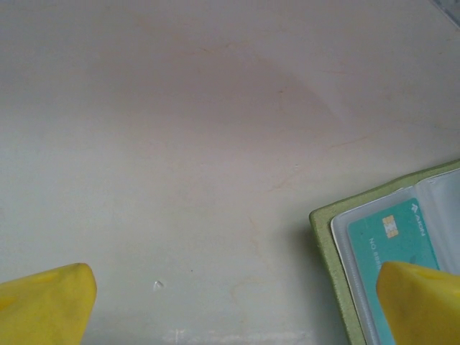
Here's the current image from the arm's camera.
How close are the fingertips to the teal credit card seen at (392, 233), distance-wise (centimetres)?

10.7

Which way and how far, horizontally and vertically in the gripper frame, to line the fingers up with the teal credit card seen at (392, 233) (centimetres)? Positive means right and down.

(8.7, 2.6)

